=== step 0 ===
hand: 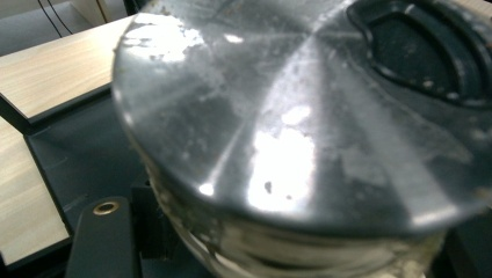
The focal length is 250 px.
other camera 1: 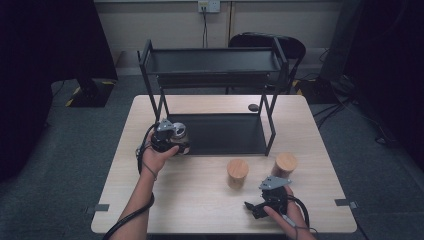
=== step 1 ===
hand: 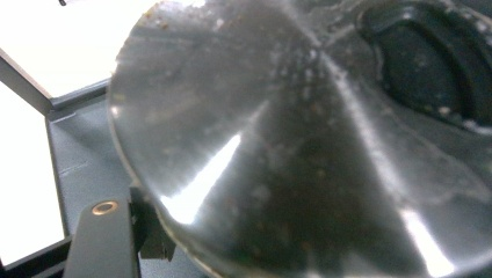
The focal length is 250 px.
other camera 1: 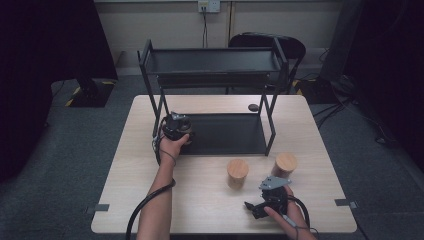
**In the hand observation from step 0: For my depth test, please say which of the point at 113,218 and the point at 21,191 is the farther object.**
the point at 21,191

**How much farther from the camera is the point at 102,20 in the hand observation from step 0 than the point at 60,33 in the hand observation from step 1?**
1.107 m

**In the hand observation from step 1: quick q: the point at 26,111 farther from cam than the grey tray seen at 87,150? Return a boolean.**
true

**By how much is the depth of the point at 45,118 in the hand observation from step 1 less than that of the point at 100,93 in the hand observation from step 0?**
0.069 m

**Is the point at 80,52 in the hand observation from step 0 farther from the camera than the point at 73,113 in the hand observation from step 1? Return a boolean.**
true

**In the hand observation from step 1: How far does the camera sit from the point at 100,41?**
0.217 m

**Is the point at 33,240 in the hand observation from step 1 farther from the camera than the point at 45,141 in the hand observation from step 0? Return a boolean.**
false

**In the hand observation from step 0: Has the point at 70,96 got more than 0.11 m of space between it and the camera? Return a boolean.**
true

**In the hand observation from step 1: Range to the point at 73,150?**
0.147 m

